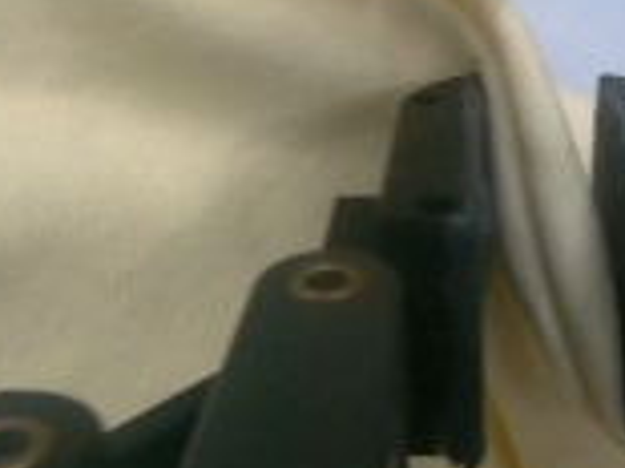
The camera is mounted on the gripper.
camera range to the spot at pixel 110,54: 127 millimeters
camera range to the spot at pixel 223,167: 126 millimeters
camera range to the spot at pixel 235,78: 126 millimeters
camera range to the spot at pixel 70,365: 116 millimeters
camera range to the spot at pixel 26,175: 119 millimeters
camera range to the spot at pixel 449,429: 91 millimeters
